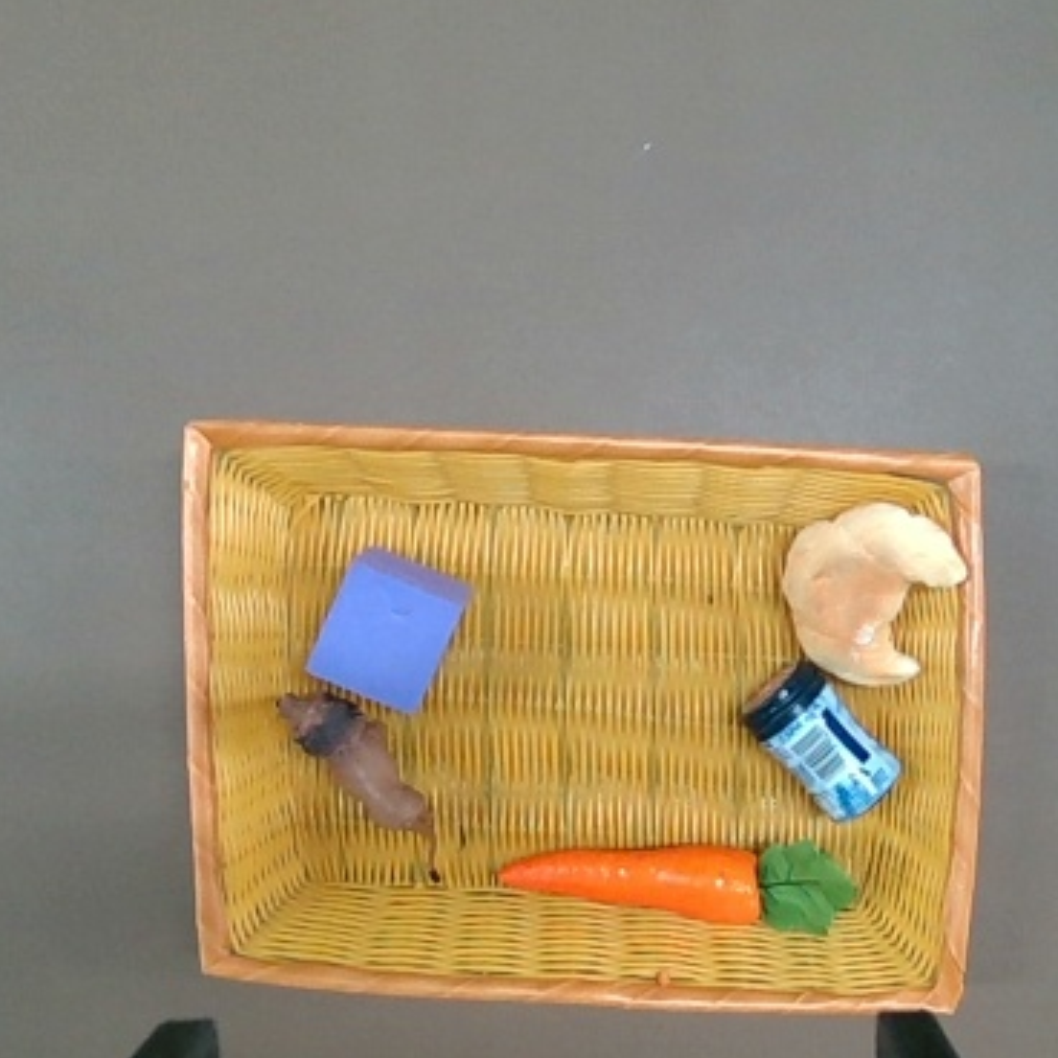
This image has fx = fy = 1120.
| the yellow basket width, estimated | 0.388m |
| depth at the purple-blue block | 0.542m |
